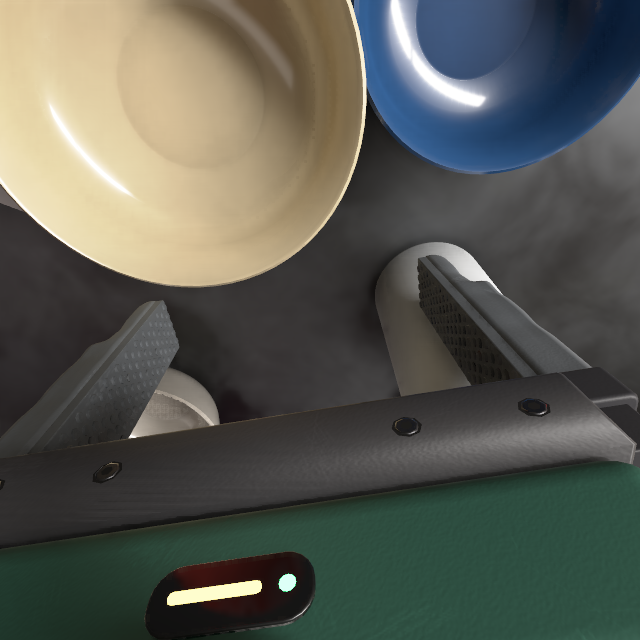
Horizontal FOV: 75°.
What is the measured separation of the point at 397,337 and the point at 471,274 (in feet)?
0.164

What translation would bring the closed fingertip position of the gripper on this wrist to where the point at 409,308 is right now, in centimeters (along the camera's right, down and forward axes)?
(5.5, 0.2, 1.7)

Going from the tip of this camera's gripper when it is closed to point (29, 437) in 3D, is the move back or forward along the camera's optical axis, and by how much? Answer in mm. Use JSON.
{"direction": "back", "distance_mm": 84}

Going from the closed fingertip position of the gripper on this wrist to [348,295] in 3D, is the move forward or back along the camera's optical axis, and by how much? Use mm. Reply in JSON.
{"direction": "forward", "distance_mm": 78}

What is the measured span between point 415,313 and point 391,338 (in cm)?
2.1

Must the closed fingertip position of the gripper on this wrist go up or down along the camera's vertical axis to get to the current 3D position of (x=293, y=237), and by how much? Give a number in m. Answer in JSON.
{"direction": "up", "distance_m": 0.030}

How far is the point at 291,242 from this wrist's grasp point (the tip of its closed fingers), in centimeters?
2.8

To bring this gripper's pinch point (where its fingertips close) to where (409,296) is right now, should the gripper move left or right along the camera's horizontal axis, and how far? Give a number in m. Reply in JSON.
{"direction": "right", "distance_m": 0.056}

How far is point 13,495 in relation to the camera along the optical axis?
0.224ft

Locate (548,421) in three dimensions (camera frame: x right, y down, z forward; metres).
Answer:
(0.035, 0.016, 0.064)

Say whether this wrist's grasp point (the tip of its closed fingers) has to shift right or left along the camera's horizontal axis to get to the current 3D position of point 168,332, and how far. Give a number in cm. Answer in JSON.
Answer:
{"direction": "left", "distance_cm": 5.4}

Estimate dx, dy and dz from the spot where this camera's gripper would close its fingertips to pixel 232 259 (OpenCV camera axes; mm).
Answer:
(-31, -22, 15)

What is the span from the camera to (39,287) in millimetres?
253

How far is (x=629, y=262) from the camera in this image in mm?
257

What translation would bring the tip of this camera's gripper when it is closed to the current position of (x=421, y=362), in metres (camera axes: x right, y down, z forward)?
(0.054, 0.025, -0.012)

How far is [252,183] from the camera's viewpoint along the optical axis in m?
0.210

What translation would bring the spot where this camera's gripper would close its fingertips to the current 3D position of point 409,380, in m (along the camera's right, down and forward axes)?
(0.050, 0.033, -0.008)

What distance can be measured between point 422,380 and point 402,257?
93 mm

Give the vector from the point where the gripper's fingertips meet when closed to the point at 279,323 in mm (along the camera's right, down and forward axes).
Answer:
(-15, 10, 88)

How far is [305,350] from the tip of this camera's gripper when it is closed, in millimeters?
105
